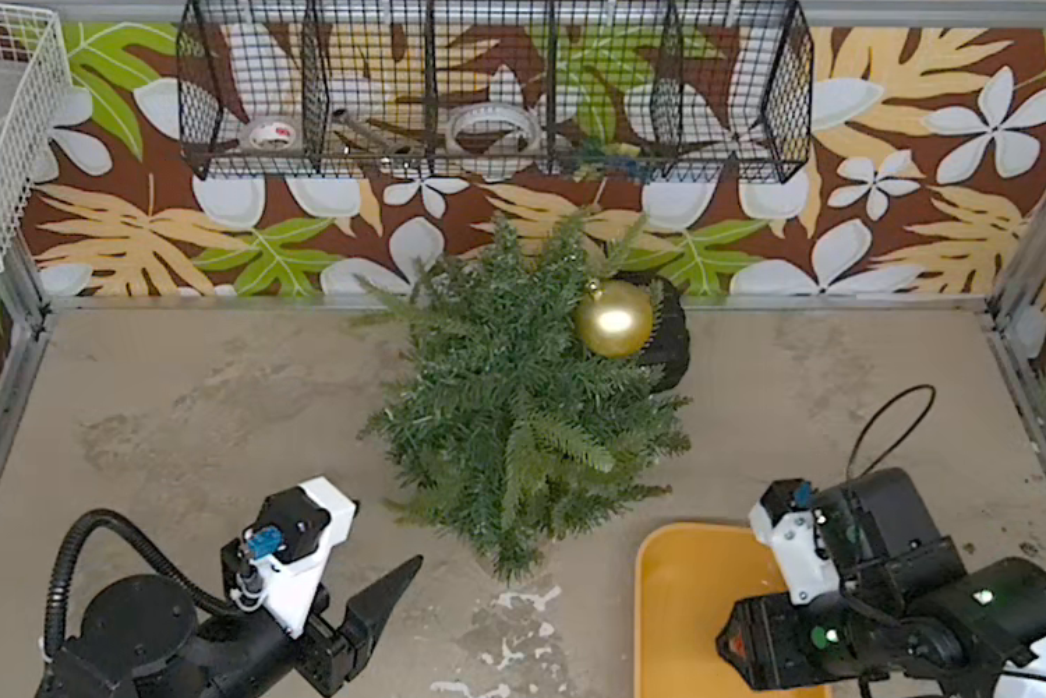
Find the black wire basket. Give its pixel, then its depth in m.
(626, 67), 0.991 m
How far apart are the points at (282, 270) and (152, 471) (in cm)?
30.5
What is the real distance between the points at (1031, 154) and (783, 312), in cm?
31.1
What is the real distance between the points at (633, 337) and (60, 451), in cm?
66.3
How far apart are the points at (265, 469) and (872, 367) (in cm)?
69.5
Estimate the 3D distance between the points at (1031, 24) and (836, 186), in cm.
24.0
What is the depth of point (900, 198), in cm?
115.5
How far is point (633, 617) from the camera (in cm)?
90.3
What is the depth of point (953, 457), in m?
1.095
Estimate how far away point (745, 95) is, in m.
1.013
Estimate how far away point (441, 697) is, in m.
0.922
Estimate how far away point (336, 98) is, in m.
1.015
